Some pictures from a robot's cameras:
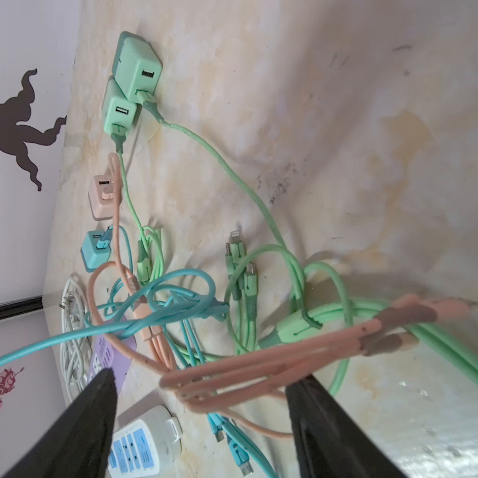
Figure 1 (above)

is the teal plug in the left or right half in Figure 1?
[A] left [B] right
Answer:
[A] left
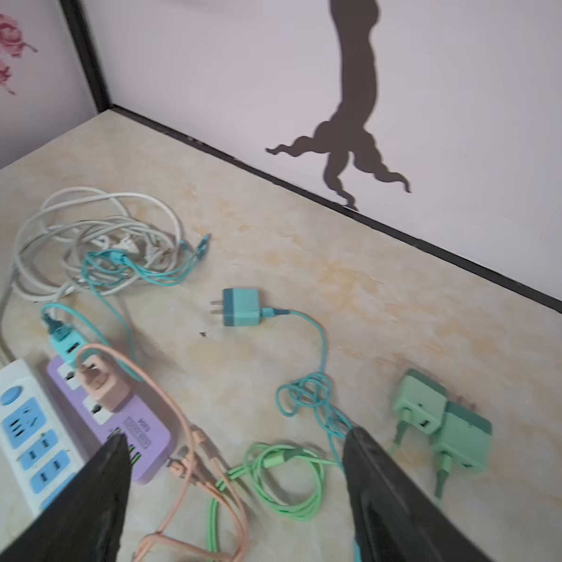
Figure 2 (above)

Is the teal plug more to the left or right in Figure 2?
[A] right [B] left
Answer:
[A] right
